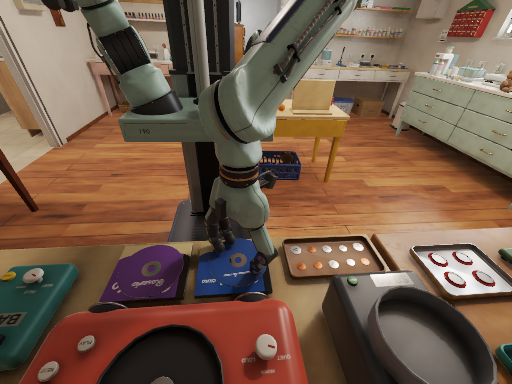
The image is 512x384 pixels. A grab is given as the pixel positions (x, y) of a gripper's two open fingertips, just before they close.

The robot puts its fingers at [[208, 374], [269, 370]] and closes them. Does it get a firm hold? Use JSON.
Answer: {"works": false, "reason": "finger_hits_object"}

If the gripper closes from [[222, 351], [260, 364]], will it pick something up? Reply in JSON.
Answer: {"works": false, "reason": "finger_hits_object"}

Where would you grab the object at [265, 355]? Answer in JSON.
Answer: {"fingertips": [[246, 345], [284, 357]]}

